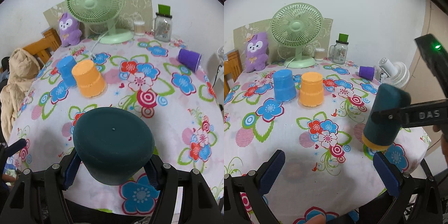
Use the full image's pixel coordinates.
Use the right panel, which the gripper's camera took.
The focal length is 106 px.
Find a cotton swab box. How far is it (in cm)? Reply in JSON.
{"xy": [319, 54], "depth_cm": 52.8}
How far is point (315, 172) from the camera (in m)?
0.174
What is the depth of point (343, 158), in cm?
19.8
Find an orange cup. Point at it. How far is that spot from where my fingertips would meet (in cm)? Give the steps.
Where the fingertips would meet: pixel (327, 147), depth ≈ 13.1 cm
Orange cup: pixel (311, 89), depth ≈ 24.0 cm
Forward = object depth − fingertip depth = 24.0 − 13.1 = 10.9 cm
Right of the fingertips ≈ -3.9 cm
Down from the fingertips ≈ -10.6 cm
Straight-line distance = √(forward² + right² + down²) = √(10.9² + (-3.9)² + (-10.6)²) = 15.7 cm
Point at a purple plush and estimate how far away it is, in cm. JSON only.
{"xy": [256, 51], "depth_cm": 35.4}
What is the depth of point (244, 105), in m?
0.255
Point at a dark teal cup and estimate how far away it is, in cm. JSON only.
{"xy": [379, 132], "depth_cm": 15.4}
